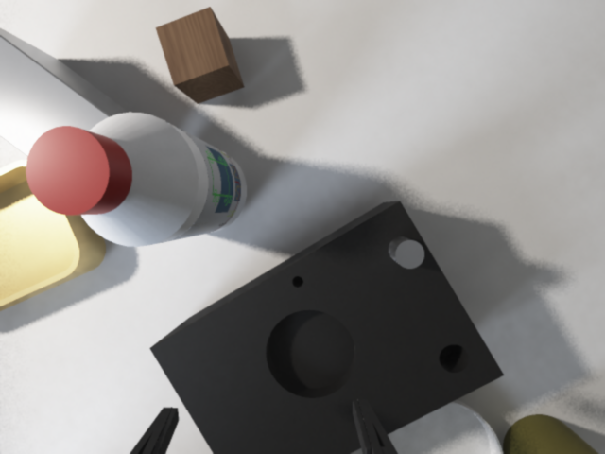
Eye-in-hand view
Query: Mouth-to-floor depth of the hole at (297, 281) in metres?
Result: around 0.008 m
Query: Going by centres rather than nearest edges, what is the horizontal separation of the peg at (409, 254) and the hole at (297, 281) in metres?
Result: around 0.057 m
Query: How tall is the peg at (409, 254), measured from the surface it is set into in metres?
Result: around 0.018 m
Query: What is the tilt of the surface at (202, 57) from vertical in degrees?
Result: around 90 degrees
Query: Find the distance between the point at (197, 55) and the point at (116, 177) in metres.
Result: around 0.115 m
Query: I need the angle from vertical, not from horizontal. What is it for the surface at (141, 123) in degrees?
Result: around 35 degrees
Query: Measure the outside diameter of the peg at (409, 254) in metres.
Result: around 0.013 m
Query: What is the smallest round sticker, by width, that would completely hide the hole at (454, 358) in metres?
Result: around 0.015 m
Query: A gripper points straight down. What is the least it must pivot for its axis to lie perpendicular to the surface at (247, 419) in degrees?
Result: around 0 degrees
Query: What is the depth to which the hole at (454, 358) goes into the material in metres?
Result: around 0.019 m
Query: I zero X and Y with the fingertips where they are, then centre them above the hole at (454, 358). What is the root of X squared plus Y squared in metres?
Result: around 0.091 m
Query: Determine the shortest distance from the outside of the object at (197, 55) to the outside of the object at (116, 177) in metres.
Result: around 0.030 m
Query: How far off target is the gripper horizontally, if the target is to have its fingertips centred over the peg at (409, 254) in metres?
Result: around 0.087 m
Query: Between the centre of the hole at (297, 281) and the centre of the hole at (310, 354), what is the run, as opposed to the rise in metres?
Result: around 0.041 m
